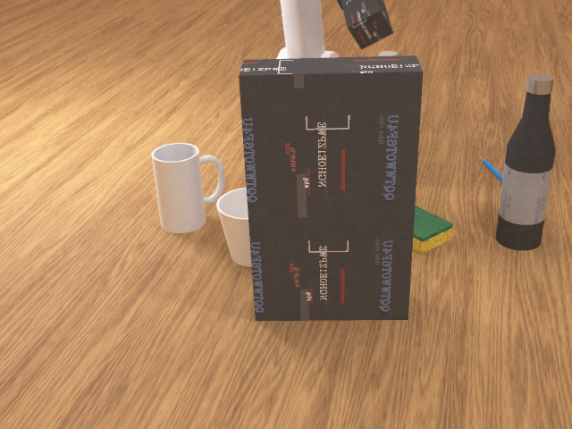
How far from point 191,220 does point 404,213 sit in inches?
14.53

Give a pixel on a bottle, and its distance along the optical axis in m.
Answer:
[527,171], 0.913 m

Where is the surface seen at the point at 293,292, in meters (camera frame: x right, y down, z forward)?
(0.009, 0.090, 0.831)

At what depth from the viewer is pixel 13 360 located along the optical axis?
0.805 metres

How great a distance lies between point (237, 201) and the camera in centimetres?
98.2

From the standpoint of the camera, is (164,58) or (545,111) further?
(164,58)

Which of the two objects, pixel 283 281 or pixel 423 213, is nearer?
pixel 283 281

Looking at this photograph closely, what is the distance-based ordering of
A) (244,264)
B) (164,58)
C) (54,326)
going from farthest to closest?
1. (164,58)
2. (244,264)
3. (54,326)

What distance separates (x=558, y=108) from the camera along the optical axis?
141.7cm

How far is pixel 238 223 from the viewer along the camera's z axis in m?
0.913

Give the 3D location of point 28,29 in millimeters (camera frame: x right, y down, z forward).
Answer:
(-755, -543, 2112)

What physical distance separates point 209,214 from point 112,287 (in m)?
0.214

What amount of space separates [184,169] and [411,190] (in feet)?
1.181

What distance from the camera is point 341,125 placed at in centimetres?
72.9

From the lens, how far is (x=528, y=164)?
2.979ft

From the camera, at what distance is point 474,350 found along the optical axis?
793 millimetres

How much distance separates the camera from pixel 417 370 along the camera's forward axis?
2.521 ft

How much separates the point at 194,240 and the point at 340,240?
11.57 inches
